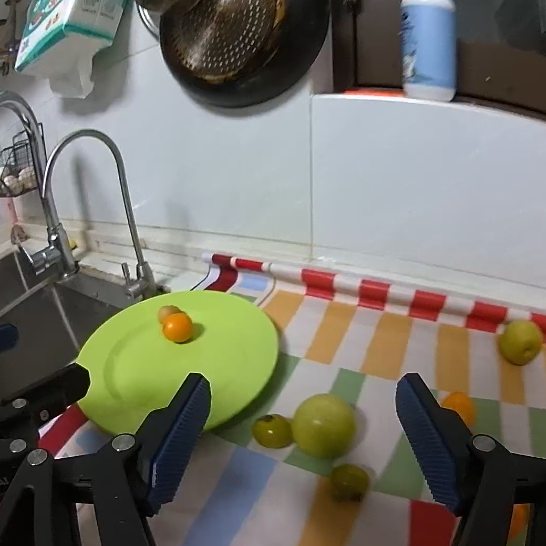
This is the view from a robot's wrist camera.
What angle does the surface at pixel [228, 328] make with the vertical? 72°.
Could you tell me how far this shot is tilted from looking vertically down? 62°.
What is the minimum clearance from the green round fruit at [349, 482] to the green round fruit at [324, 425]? 0.013 m.
